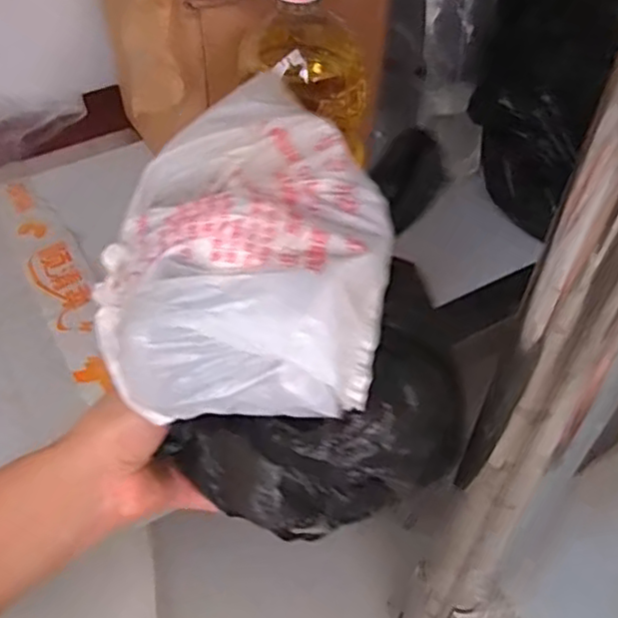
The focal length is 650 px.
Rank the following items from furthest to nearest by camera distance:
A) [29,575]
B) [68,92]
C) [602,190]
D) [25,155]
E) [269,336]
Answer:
1. [68,92]
2. [25,155]
3. [29,575]
4. [269,336]
5. [602,190]

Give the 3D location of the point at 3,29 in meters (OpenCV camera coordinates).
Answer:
(-0.377, -0.345, 0.754)

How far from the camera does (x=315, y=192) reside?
34.5cm

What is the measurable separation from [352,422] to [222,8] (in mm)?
347

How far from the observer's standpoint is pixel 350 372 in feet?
0.993

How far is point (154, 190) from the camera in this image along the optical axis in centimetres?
36.0

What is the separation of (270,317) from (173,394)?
0.062m

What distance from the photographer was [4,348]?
1.833 ft

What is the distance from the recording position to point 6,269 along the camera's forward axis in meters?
0.621

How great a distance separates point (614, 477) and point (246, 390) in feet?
1.079

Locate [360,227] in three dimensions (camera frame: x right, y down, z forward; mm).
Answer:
(27, -44, 347)

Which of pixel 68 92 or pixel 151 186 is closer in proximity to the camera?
pixel 151 186

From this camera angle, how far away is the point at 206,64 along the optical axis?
51.0cm

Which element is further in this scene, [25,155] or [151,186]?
[25,155]

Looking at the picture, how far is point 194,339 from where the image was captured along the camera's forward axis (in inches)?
11.35

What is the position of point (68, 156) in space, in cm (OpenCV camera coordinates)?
(-29.5, -18.7, 76.4)

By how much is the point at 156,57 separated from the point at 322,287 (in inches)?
12.81

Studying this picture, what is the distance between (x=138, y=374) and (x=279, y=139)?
154 mm

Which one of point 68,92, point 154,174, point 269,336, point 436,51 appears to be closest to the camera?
point 269,336

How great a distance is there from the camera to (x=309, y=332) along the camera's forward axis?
0.288m

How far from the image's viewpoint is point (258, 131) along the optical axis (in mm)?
357

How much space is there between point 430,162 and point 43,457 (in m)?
0.277

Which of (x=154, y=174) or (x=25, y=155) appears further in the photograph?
(x=25, y=155)
